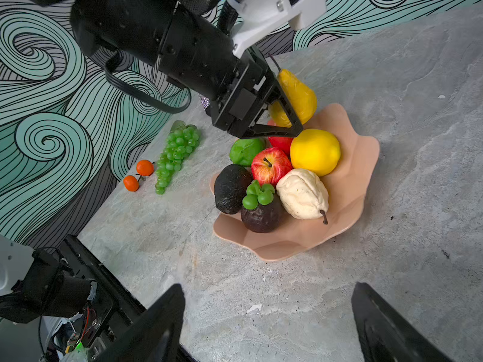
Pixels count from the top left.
best vertical move in the frame to get closer to the wrinkled yellow fruit at (302, 98): up
Of the lemon at (314, 151) and the fruit bowl at (298, 235), the object farther from the gripper's fingertips is the lemon.
Horizontally, the wrinkled yellow fruit at (302, 98) falls on this side of the gripper in the photo: right
